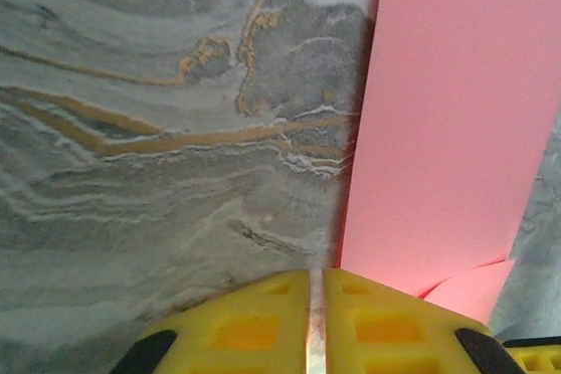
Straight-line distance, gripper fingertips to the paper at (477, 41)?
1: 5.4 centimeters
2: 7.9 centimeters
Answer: 2
